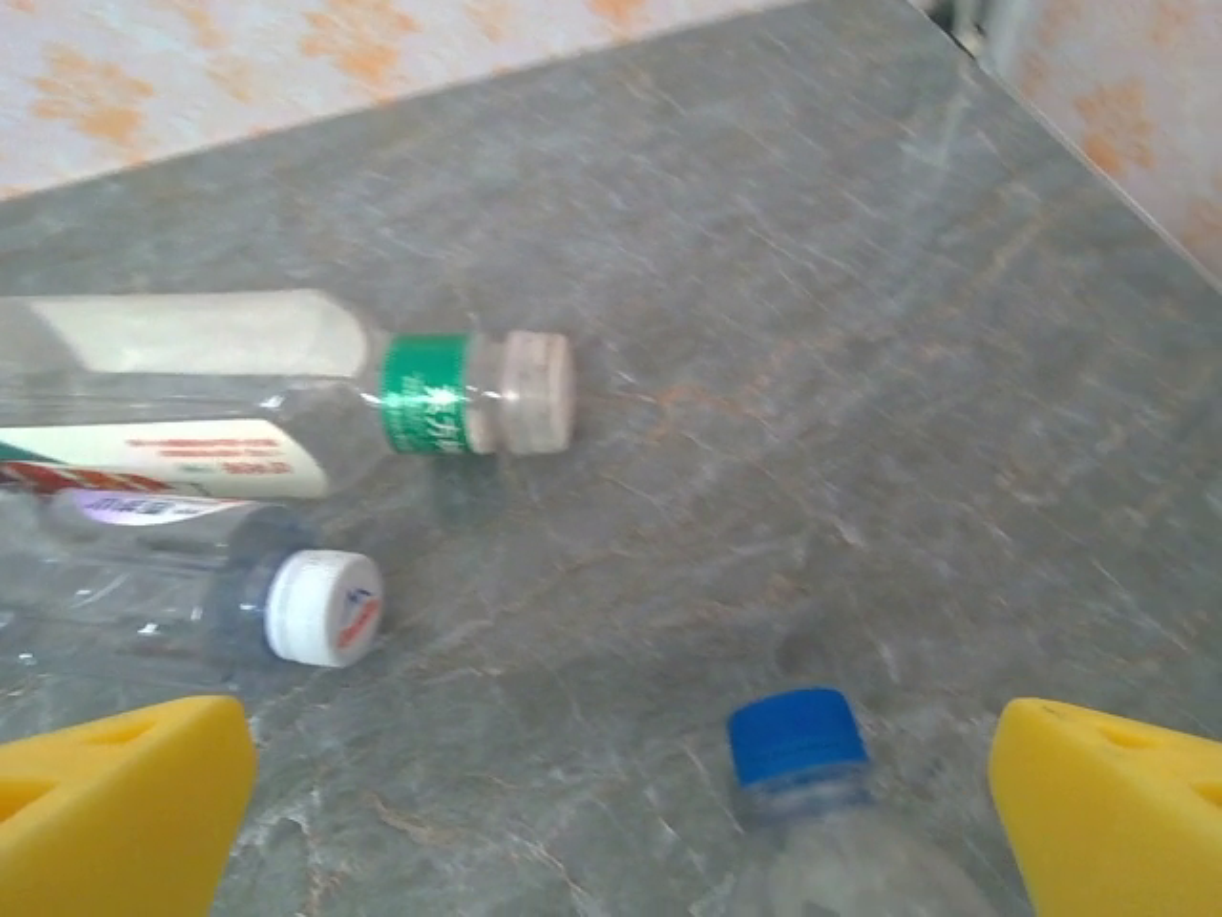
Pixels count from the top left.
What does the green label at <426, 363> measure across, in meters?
About 0.026 m across.

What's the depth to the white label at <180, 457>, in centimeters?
The camera is 22.9 cm from the white label at <180, 457>.

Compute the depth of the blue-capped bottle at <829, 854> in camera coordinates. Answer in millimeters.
The camera is 160 mm from the blue-capped bottle at <829, 854>.

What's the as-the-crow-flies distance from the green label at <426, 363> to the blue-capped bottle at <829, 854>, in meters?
They're about 0.174 m apart.

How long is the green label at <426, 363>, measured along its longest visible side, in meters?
That's around 0.037 m.

